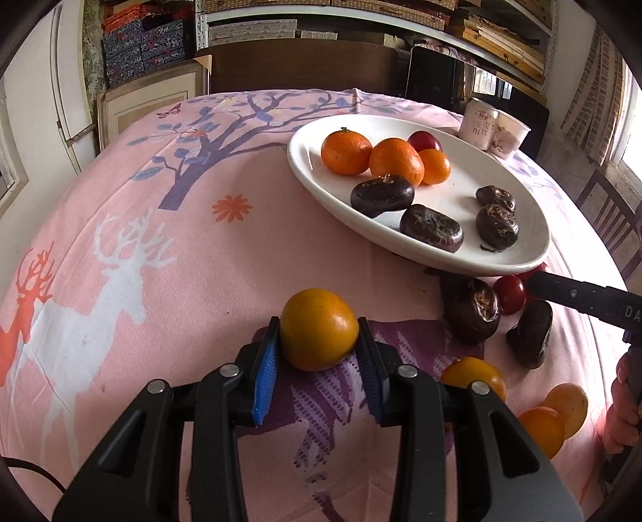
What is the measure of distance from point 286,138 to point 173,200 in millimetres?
152

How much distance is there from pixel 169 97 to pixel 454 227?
3.947ft

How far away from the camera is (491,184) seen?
0.753 feet

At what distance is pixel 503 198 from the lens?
7.05 inches

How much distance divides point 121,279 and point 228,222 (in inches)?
3.64

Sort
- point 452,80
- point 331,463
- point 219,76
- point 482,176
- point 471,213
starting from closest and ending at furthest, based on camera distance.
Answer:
point 331,463, point 471,213, point 482,176, point 219,76, point 452,80

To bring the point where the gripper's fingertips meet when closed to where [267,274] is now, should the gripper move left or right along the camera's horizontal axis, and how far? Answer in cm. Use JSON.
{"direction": "left", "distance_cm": 3.0}

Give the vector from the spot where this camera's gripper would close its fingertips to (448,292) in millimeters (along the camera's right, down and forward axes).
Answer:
(83, -17, 9)

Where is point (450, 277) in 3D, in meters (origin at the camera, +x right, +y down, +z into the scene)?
(0.093, 0.009, 0.155)

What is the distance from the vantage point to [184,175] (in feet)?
0.70

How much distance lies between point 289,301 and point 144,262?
0.12m

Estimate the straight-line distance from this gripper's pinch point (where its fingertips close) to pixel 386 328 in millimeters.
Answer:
39

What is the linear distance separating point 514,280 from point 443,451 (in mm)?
136

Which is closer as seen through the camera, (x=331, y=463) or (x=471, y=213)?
(x=331, y=463)

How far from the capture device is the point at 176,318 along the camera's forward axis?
124 mm

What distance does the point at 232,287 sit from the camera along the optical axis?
0.14m

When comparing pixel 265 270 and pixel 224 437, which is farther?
pixel 265 270

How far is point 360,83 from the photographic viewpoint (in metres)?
0.87

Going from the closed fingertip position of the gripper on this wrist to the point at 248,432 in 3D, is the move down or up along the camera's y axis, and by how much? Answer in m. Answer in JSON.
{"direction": "down", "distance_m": 0.043}

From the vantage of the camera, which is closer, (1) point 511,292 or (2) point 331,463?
(2) point 331,463

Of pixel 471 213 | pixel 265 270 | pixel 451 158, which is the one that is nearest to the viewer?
pixel 265 270

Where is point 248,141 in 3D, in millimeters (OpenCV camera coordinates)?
(-82, -145, 260)

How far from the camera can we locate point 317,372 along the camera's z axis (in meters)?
0.12

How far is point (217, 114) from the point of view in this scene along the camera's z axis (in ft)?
1.09

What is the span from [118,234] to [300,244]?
0.516 ft

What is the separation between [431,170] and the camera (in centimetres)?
19.5

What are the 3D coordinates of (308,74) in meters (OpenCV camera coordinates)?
(-0.038, -0.813, 0.834)
